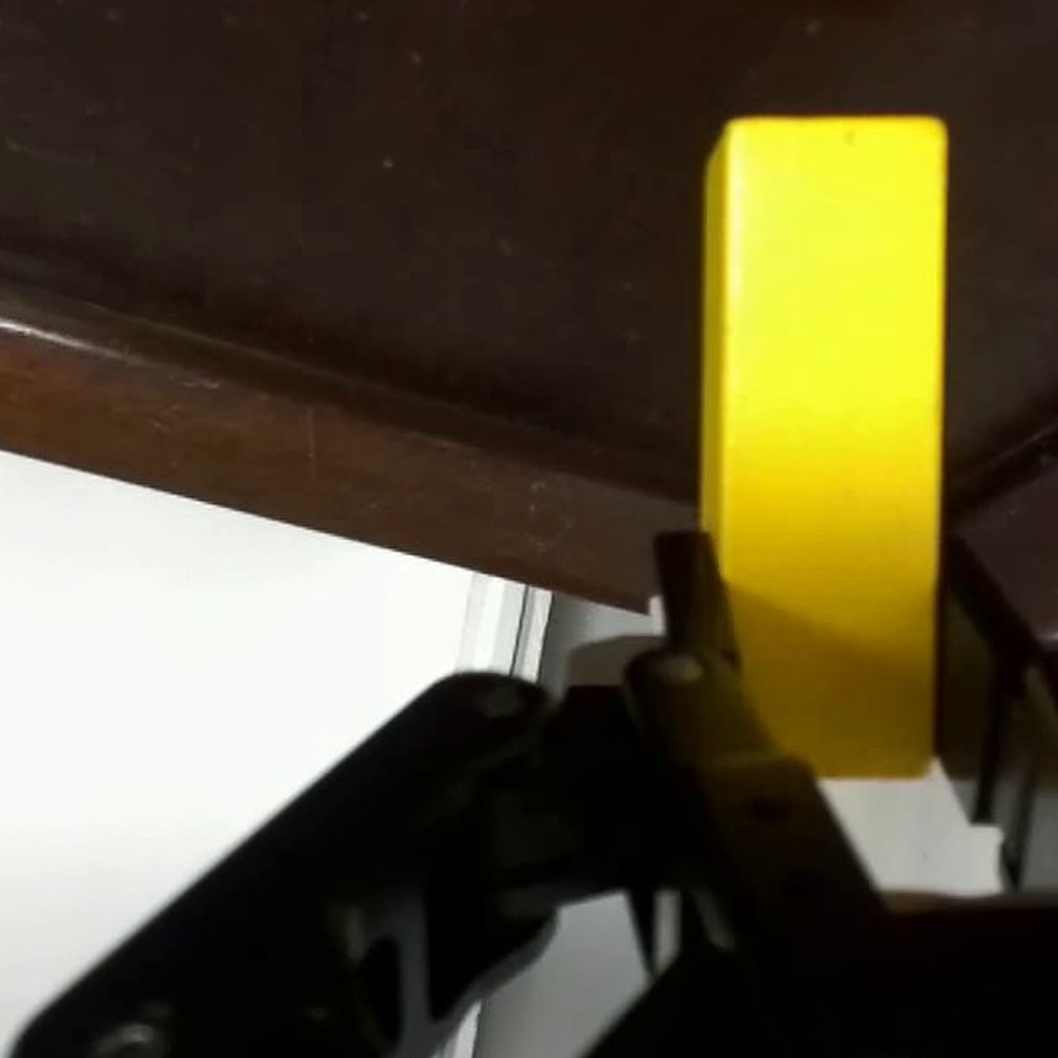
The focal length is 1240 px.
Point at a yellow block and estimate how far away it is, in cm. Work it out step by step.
Location: (822, 184)
Endpoints: (703, 443), (939, 448)
Size in pixels = √((939 − 703)² + (448 − 443)²) = 236 px
Real size ≈ 2.9 cm
Distance = focal length × real size ÷ size in pixels = 1240 × 2.9 ÷ 236 = 15.2 cm
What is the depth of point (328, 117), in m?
0.209
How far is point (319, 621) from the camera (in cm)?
130.0
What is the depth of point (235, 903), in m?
0.092
